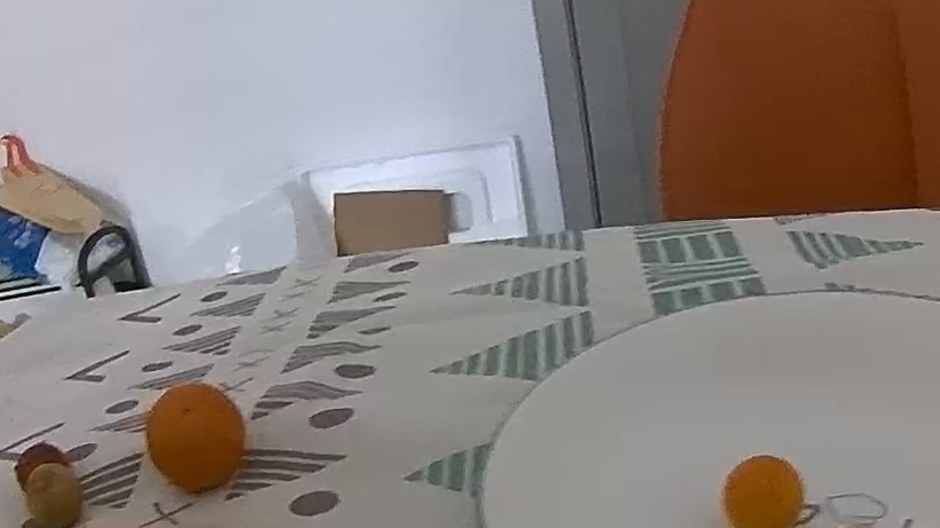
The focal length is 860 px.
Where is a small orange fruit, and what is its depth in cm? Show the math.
Location: (196, 424)
Edges: (195, 383), (195, 493)
Span in the image = 493 − 383 = 110 px
Physical span ≈ 4.4 cm
Depth = focal length × physical span / span in the image = 860 × 4.4 / 110 = 34.4 cm
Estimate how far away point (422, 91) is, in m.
1.679
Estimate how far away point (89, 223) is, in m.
1.768
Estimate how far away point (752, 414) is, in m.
0.288
